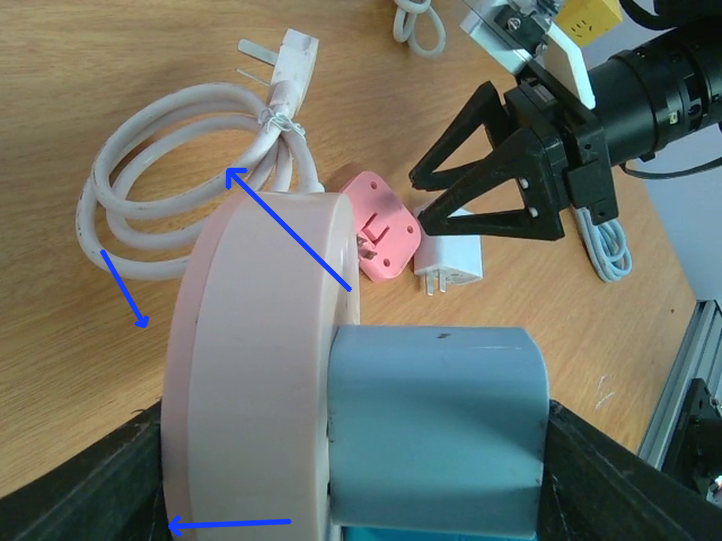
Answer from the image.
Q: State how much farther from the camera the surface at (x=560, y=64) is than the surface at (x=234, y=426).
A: About 15.1 cm.
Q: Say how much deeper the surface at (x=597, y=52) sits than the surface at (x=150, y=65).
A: About 43.1 cm.
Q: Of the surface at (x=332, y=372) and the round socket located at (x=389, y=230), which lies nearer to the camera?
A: The surface at (x=332, y=372).
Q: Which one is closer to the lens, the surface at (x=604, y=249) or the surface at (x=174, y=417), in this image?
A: The surface at (x=174, y=417).
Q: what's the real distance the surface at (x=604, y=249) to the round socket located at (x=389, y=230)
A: About 33.7 cm.
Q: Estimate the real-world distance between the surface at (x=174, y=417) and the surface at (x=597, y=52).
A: About 80.1 cm.
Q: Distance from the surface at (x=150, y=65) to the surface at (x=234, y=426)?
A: About 23.5 cm.
